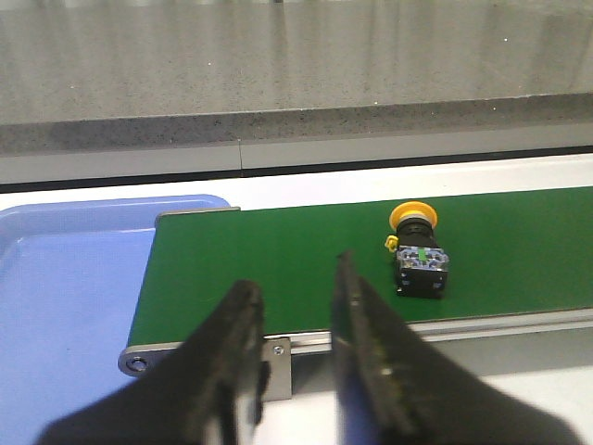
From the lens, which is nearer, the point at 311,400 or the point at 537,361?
the point at 311,400

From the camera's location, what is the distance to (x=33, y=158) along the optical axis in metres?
0.569

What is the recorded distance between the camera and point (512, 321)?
0.330 metres

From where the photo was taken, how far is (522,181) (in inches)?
23.07

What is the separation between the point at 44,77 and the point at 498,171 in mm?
650

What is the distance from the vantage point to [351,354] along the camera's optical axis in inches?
3.44

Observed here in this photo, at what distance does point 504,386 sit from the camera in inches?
14.21

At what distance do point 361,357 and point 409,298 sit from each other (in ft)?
0.900

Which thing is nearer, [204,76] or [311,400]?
[311,400]

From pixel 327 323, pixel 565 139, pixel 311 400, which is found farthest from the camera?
pixel 565 139

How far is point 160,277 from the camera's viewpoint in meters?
0.362

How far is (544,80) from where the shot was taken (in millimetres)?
616

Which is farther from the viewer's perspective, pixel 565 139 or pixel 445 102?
pixel 565 139

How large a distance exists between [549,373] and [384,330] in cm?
36.1

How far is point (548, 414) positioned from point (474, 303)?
293 mm

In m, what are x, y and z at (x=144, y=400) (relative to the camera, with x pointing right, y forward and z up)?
(-0.021, 0.064, -0.028)

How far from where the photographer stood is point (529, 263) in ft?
1.205

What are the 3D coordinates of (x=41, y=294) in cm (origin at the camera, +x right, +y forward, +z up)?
(-24.3, 43.5, -8.8)

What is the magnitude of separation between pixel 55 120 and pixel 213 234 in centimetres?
28.1

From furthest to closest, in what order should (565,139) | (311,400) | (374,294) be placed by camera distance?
(565,139)
(311,400)
(374,294)

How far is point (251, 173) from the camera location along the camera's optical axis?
2.046ft

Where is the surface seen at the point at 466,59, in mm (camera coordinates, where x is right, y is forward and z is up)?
(260, 703, 218)

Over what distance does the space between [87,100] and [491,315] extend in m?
0.529
